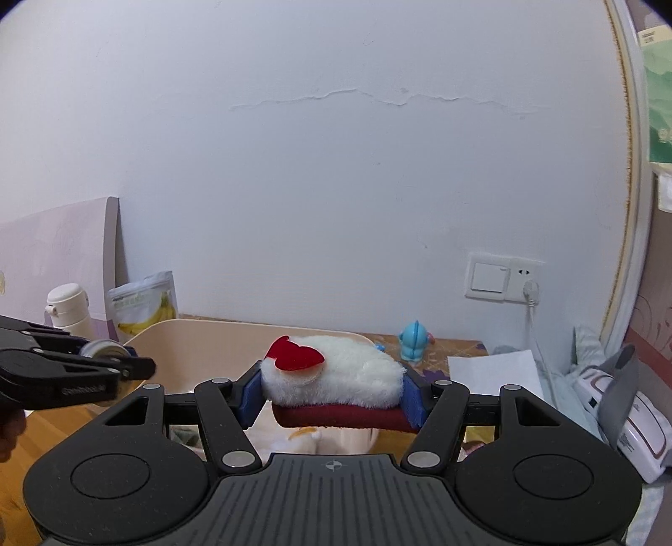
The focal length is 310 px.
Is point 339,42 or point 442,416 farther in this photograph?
point 339,42

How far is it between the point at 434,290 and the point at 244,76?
56.1 centimetres

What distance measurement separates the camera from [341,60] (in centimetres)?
45.3

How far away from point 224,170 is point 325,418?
56.9 centimetres

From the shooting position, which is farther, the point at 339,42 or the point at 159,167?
the point at 159,167

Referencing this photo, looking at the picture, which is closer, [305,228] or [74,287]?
[74,287]

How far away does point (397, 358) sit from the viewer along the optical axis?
0.532 metres

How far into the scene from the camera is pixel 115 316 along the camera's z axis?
0.418 metres

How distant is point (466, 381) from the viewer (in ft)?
1.050

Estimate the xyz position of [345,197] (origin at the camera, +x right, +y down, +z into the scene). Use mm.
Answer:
(23, -179, 547)

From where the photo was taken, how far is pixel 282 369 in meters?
0.121

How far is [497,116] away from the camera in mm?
447

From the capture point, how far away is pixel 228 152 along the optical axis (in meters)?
0.544

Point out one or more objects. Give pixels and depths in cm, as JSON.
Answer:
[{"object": "white-and-red plush toy", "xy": [336, 372], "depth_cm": 12.4}]

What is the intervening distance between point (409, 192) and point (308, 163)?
0.623 ft

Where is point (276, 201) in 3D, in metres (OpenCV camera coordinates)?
(-0.104, -0.179, 0.566)

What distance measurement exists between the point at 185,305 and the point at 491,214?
67.7 centimetres

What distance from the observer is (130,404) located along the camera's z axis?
0.246 feet
